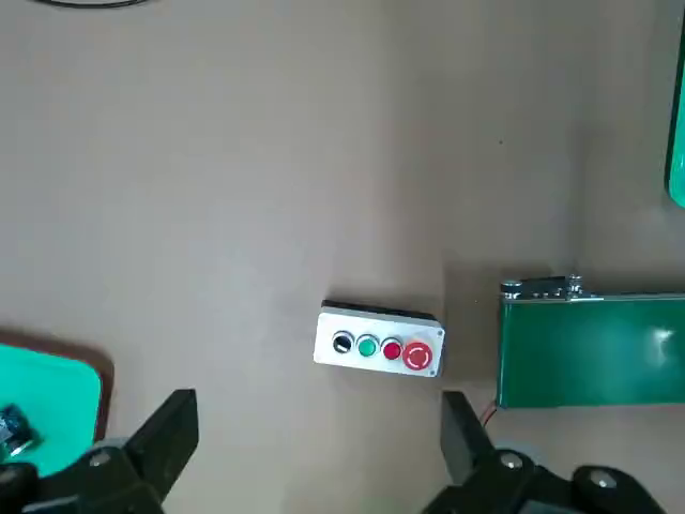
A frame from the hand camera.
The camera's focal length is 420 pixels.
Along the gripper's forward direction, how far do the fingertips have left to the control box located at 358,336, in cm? 38.9 cm
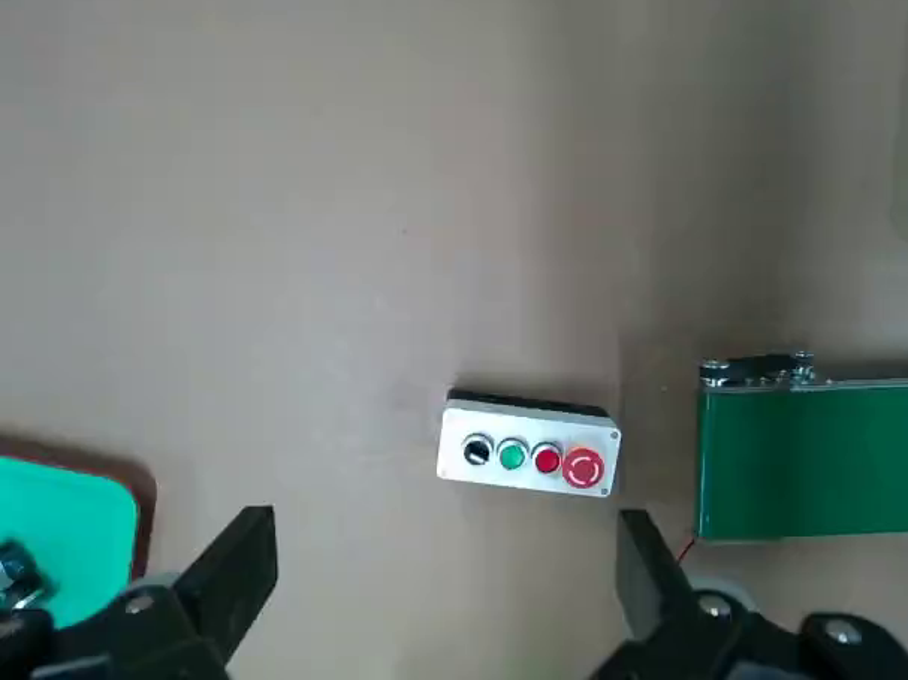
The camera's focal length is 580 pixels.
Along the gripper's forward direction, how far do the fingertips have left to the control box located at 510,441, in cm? 38.1 cm
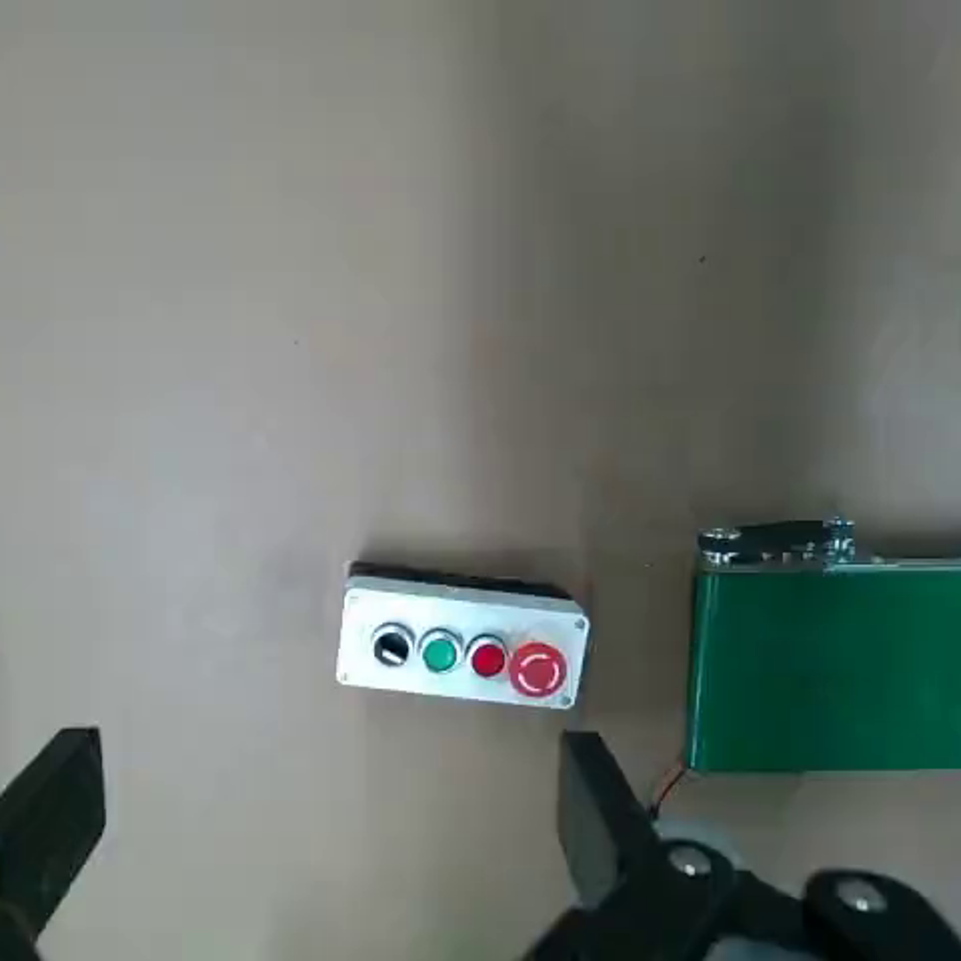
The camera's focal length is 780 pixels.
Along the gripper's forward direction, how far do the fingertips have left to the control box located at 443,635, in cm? 36.7 cm
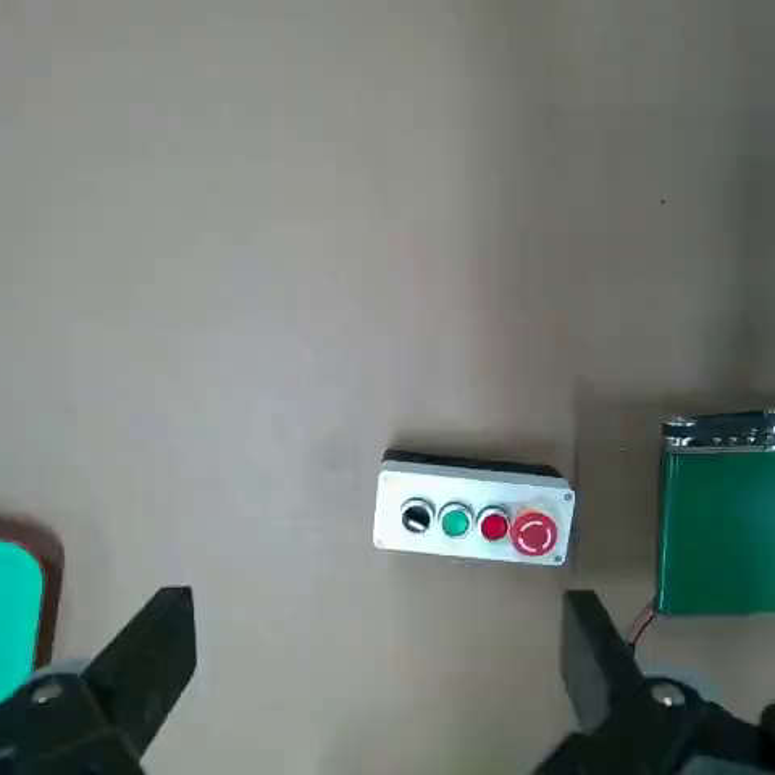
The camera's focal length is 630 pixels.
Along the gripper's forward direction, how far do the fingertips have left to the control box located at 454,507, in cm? 36.8 cm
